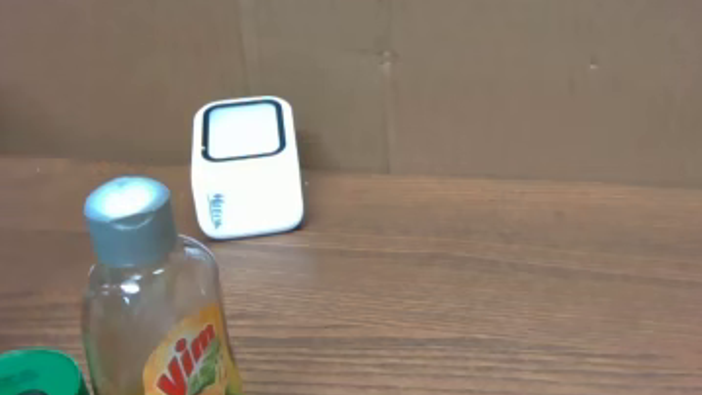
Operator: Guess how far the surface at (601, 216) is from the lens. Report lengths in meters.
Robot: 0.536
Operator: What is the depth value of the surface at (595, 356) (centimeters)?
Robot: 37.7
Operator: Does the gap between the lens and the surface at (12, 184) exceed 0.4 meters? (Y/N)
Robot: Y.
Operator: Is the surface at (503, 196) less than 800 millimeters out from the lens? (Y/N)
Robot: Y.
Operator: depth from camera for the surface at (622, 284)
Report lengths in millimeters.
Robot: 442
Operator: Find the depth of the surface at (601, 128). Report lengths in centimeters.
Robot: 57.4
